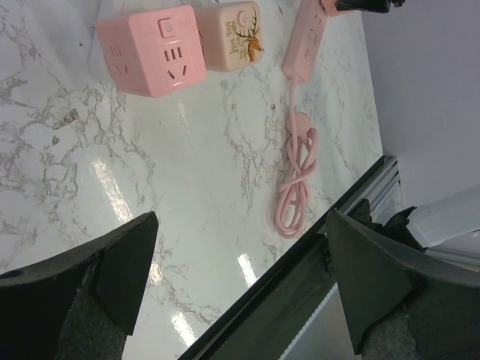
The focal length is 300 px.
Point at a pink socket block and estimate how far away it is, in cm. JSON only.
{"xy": [152, 49], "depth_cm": 21.7}
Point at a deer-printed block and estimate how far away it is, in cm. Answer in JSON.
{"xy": [229, 26], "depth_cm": 26.3}
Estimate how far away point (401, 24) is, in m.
0.646
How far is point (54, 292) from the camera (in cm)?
6.9
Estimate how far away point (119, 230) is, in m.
0.114
